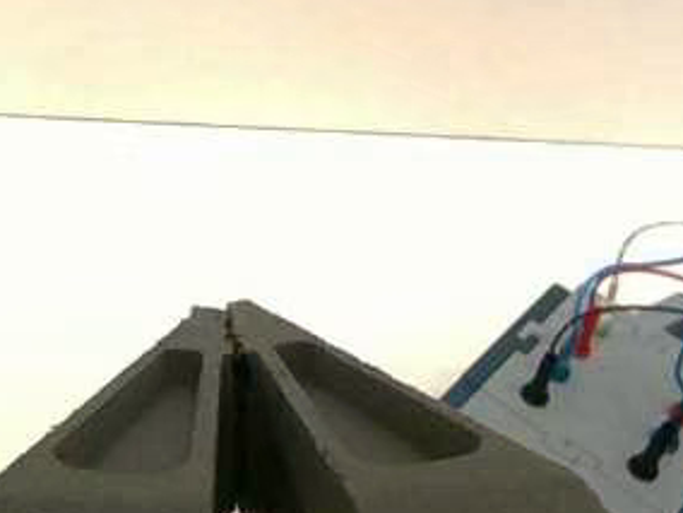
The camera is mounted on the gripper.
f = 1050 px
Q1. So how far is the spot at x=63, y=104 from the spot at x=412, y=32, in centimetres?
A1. Looks like 25.7 cm.

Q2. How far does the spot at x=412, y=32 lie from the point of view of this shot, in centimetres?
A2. Maybe 75.3 cm.

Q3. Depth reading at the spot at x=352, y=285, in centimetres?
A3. It's about 67.6 cm away.

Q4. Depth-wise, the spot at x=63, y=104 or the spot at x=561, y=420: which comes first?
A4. The spot at x=561, y=420 is closer to the camera.

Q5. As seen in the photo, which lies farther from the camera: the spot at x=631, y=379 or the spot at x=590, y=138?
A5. The spot at x=590, y=138 lies farther out.

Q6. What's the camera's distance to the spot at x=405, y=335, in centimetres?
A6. Estimated at 65.3 cm.

